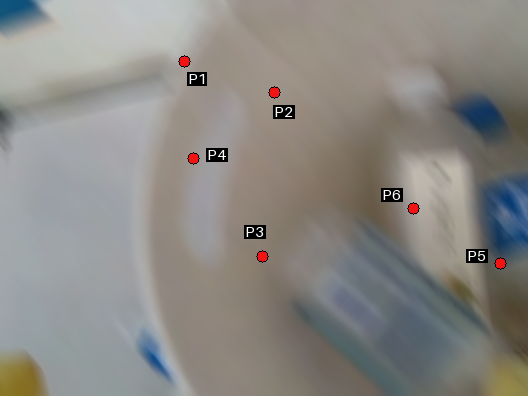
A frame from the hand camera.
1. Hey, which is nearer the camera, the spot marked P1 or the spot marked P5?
The spot marked P1.
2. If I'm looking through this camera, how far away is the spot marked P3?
12 inches.
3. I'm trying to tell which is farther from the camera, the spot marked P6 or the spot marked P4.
The spot marked P6.
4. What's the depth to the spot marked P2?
12 inches.
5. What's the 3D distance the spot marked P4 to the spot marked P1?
2 inches.
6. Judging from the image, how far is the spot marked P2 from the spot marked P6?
4 inches.
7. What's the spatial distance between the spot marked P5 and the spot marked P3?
6 inches.
